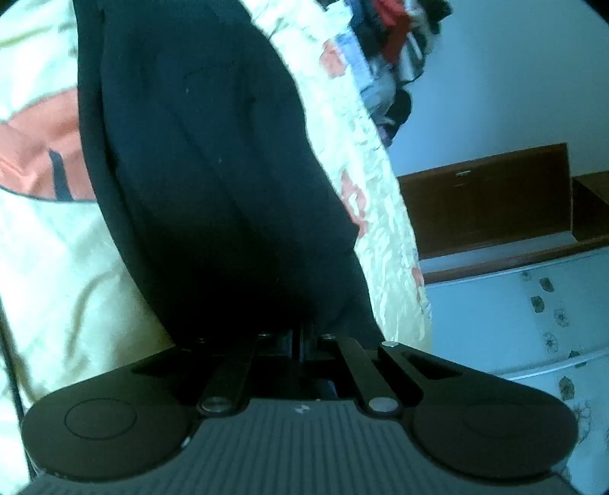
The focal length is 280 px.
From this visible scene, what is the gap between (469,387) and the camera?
63mm

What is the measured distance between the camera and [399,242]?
62.6 centimetres

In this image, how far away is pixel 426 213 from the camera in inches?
95.59

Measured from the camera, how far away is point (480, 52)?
4.935ft

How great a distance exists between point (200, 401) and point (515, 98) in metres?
2.759

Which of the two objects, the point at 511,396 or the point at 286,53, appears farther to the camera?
the point at 286,53

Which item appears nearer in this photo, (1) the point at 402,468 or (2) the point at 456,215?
(1) the point at 402,468

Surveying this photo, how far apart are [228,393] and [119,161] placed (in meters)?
0.119

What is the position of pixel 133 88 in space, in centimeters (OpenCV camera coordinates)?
(-9.6, -9.7, 11.7)

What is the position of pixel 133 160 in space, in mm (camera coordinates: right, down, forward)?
(-84, -49, 118)

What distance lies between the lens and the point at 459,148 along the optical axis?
6.818 feet

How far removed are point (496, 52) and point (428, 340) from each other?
240.2 centimetres

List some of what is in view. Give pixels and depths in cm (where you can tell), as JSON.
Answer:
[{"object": "wooden cabinet", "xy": [487, 198], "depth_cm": 212.6}, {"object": "black pants", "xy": [213, 171]}, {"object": "bedspread", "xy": [57, 266]}]

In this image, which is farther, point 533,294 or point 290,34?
point 533,294

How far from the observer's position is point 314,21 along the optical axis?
42.8 centimetres

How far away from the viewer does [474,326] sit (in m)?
1.156

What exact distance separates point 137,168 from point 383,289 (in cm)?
41.5

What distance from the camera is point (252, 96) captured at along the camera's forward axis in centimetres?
19.4
